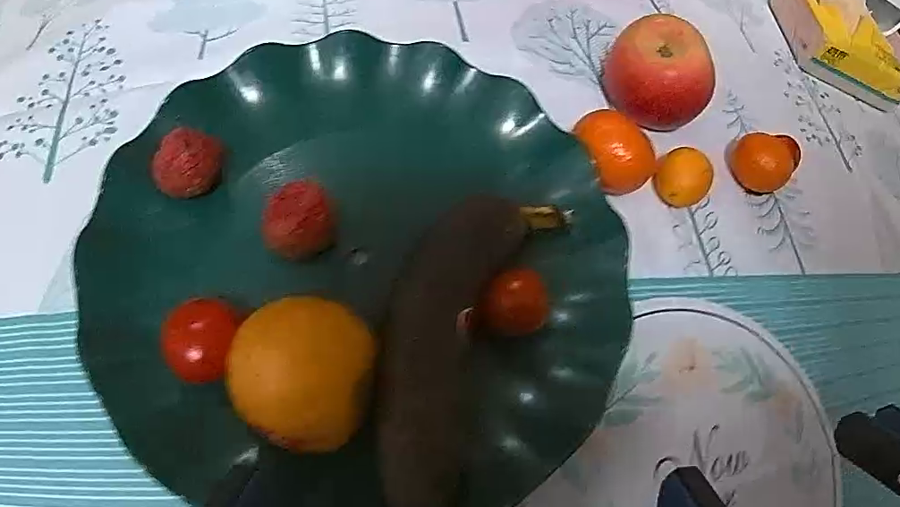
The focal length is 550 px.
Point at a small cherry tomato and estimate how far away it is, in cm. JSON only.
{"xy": [513, 304], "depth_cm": 21.9}
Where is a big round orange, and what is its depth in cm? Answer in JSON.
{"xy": [623, 154], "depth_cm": 24.9}
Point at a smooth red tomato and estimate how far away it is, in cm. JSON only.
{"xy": [195, 336], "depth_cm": 18.4}
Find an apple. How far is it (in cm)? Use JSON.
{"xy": [658, 73], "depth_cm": 26.6}
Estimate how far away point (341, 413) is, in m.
0.18
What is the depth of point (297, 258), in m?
0.22
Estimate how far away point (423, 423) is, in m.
0.19
